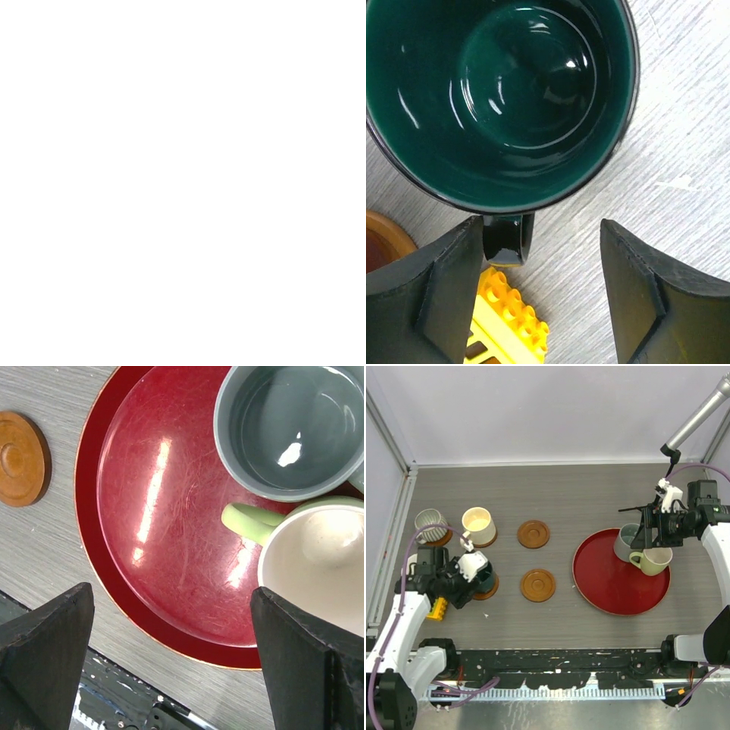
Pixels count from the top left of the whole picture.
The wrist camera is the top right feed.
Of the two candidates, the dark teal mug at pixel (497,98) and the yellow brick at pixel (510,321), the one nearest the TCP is the dark teal mug.
